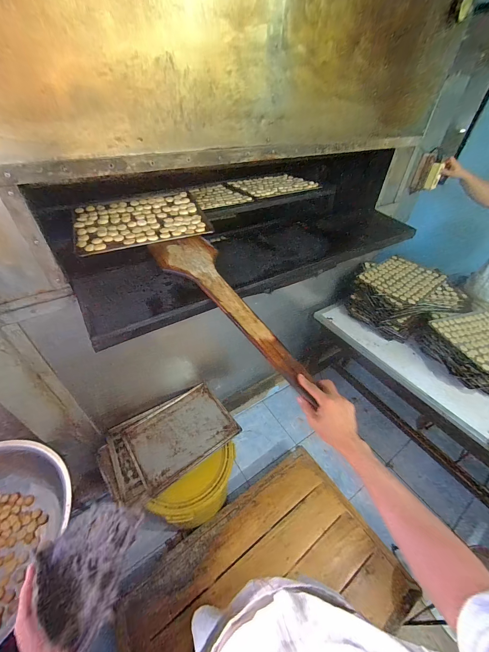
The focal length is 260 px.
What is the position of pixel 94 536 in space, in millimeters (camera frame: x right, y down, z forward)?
(-268, 377, 459)

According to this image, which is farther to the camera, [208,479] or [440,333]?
[440,333]

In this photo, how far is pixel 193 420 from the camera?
123.7cm

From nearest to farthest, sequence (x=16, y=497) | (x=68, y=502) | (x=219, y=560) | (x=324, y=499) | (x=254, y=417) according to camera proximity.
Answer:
1. (x=68, y=502)
2. (x=16, y=497)
3. (x=219, y=560)
4. (x=324, y=499)
5. (x=254, y=417)

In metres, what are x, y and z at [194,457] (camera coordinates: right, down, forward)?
(-0.216, 0.576, 1.121)

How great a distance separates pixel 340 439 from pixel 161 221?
2.922ft

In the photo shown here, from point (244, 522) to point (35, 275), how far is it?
135.6 centimetres

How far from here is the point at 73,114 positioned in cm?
55.9

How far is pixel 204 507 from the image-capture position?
103.1cm

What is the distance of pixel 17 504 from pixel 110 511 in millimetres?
917

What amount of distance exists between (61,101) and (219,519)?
5.221 ft

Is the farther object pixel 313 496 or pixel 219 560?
pixel 313 496

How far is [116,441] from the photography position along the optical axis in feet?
3.863

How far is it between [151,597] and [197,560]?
21.5 cm

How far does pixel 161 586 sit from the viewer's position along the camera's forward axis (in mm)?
1102

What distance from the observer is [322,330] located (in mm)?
1897

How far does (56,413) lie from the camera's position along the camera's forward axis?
0.997m

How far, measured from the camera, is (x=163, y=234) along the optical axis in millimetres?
878

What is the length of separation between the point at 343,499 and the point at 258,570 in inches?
21.08

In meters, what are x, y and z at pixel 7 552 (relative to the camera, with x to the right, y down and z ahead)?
(-0.853, 0.816, 0.923)

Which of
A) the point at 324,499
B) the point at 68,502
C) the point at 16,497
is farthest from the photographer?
the point at 324,499

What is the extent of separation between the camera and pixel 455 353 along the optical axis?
3.838ft

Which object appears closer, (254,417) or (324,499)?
(324,499)
